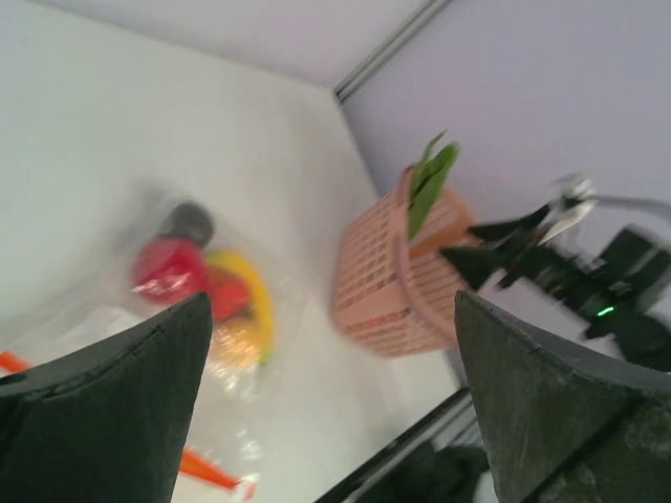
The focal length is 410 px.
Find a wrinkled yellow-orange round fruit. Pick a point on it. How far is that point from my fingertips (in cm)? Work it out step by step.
Where the fingertips would meet: at (332, 303), depth ≈ 14.9 cm
Wrinkled yellow-orange round fruit: at (236, 345), depth ≈ 46.5 cm
Forward = object depth - fingertip depth = 46.5 - 14.9 = 31.6 cm
Right of the fingertips ≈ -11.4 cm
Down from the fingertips ≈ 8.8 cm
Total distance = sqrt(forward^2 + right^2 + down^2) = sqrt(31.6^2 + (-11.4)^2 + 8.8^2) = 34.7 cm
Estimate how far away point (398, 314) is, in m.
0.543
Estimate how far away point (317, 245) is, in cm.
68.5
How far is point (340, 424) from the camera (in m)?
0.568
